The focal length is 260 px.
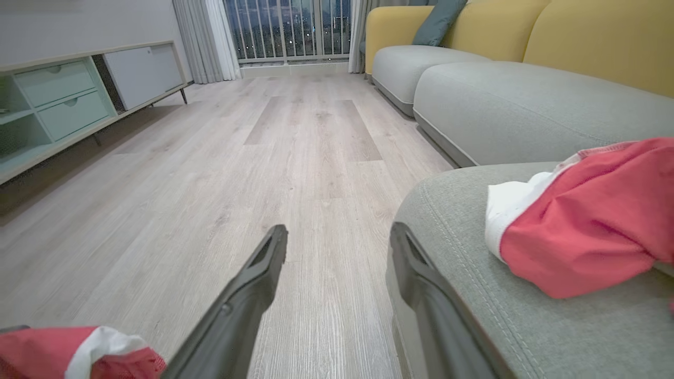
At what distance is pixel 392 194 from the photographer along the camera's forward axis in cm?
102.5

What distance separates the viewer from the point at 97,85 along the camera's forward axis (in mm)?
1403

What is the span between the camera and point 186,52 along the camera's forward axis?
3158mm

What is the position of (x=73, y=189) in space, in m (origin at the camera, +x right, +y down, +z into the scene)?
(-1.221, -0.002, 1.182)

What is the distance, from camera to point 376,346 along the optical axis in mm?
545

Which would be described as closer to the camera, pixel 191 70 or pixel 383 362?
pixel 383 362

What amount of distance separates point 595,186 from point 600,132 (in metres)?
0.539

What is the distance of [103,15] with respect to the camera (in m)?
1.898

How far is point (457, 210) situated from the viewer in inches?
13.25

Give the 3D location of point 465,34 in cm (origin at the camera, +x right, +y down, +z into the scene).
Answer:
(100.7, -120.9, 201.2)

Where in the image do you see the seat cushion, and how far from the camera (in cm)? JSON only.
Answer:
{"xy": [463, 221], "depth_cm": 31.8}

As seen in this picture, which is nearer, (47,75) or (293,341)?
(293,341)

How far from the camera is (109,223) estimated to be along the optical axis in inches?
37.21

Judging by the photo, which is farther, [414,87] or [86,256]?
[414,87]

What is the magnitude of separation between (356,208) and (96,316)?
0.789 metres

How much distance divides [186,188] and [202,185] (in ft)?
0.218

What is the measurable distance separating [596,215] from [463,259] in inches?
4.72

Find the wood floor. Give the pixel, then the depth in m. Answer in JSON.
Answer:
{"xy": [305, 137], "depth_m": 1.594}

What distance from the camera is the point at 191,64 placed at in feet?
10.625
